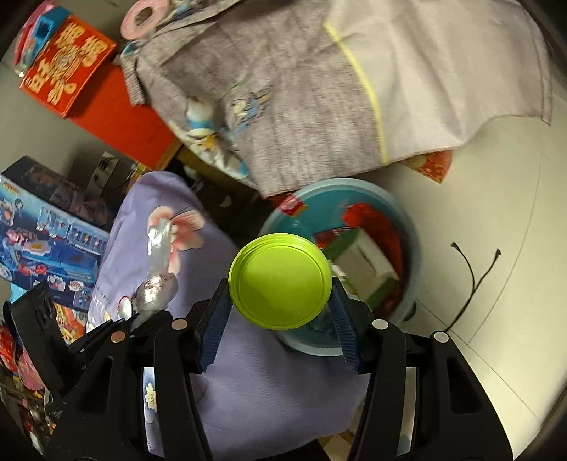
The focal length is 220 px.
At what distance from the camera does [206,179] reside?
0.663 meters

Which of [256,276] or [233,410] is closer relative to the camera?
[256,276]

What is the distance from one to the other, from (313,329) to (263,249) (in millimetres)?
234

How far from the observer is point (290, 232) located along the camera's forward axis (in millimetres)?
357

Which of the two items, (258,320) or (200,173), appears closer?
(258,320)

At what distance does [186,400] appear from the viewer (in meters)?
0.040

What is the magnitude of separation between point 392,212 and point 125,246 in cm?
61.9

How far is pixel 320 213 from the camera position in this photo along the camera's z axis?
1.157 ft

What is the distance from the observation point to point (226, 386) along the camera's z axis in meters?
0.194

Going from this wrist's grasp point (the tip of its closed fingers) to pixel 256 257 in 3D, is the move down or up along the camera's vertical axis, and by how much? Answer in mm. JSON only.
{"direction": "up", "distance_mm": 20}

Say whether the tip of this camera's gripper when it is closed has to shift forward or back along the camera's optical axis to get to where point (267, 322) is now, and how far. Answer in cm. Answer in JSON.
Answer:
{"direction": "back", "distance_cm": 1.9}

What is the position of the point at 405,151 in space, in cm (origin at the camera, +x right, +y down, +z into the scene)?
(20.7, -12.6, 30.3)

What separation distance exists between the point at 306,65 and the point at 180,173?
0.480 metres

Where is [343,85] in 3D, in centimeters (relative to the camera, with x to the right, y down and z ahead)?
(10.1, -22.7, 28.5)

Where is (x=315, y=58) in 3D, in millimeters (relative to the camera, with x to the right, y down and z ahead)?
(61, -301, 296)

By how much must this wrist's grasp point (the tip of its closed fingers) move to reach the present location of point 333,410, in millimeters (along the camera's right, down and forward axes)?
(55, 154, 34)

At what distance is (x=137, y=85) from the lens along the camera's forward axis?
342 millimetres

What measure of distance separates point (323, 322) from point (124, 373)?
0.299 meters

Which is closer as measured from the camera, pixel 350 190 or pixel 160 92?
pixel 350 190

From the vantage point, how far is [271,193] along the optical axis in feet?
1.153

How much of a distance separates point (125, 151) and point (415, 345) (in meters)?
0.732

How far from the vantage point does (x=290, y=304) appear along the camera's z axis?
0.373ft

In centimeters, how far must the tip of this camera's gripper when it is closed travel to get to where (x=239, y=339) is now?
13.4

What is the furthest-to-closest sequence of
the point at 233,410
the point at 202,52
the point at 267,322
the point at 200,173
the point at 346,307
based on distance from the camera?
the point at 200,173
the point at 202,52
the point at 233,410
the point at 267,322
the point at 346,307

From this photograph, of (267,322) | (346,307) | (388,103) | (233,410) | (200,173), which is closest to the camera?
(346,307)

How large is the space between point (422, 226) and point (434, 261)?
0.119 metres

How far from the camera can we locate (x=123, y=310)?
385 millimetres
